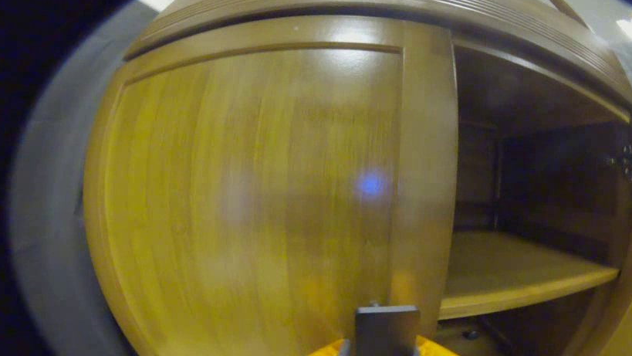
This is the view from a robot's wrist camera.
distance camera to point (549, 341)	164 millimeters
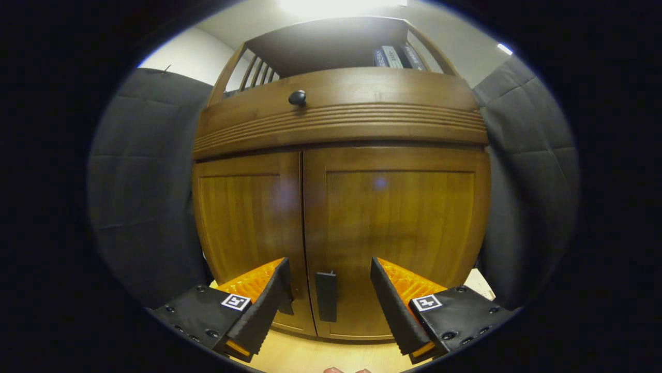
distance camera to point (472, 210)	165 millimeters
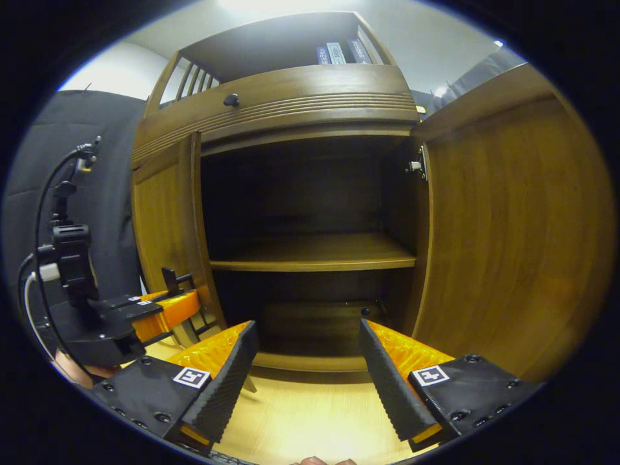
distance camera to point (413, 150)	265 millimeters
